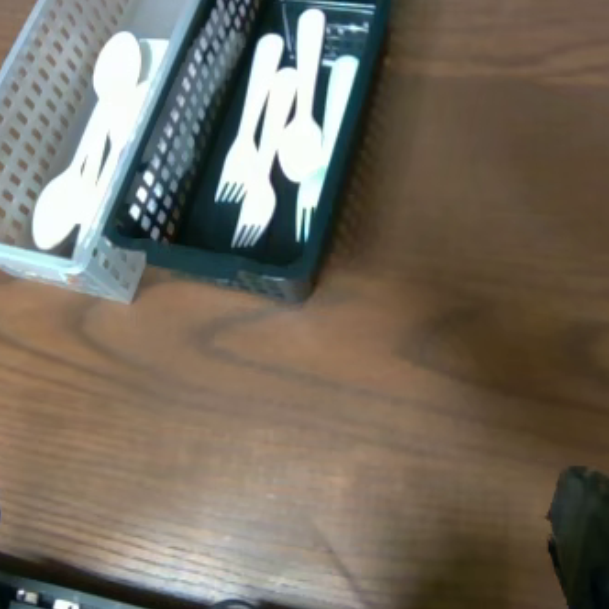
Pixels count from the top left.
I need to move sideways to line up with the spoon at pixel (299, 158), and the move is 2.0 cm right.
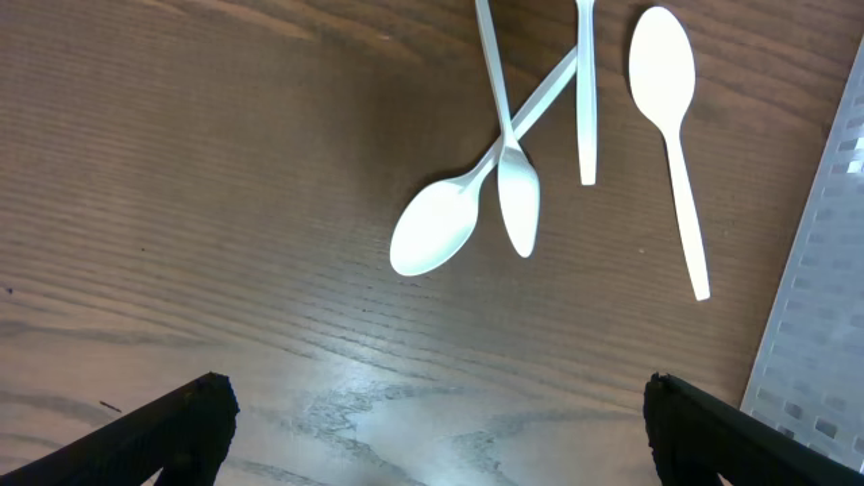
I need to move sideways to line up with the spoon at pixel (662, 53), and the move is 12.6 cm right.
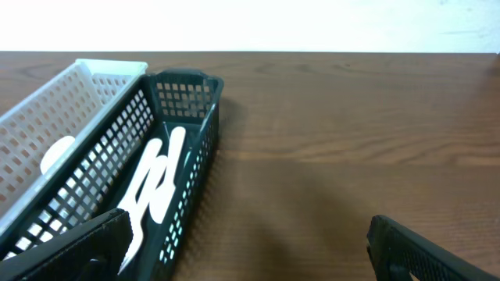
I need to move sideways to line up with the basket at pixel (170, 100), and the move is 11.9 cm left.
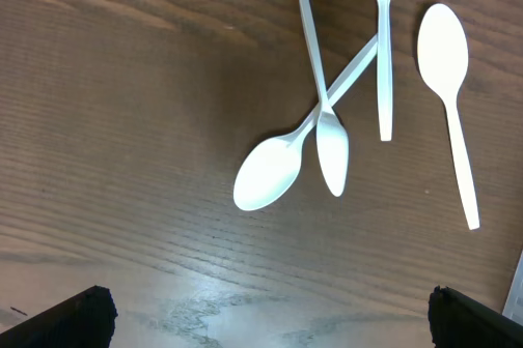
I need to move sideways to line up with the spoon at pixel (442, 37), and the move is 12.6 cm right.
